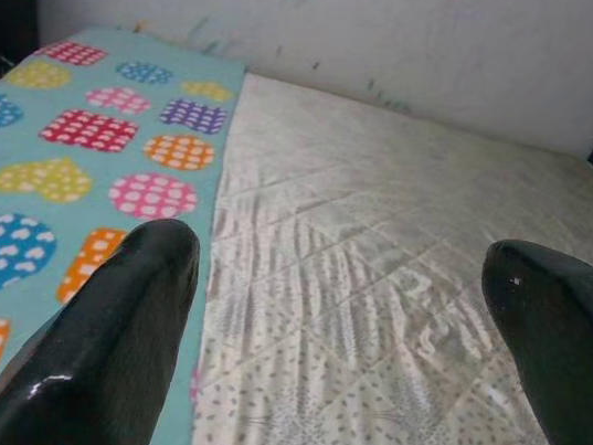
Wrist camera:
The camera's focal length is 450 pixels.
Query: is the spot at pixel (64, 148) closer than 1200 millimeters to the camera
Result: Yes
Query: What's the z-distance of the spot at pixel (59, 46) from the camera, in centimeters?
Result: Depth: 103.2 centimeters.
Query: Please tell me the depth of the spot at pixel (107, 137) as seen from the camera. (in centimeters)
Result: 78.6 centimeters.
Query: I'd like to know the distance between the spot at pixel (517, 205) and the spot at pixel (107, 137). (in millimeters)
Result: It comes to 888 millimeters.
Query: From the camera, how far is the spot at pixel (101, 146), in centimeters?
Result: The depth is 75.8 centimeters.
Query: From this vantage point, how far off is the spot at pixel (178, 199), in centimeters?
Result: Maybe 69.7 centimeters.
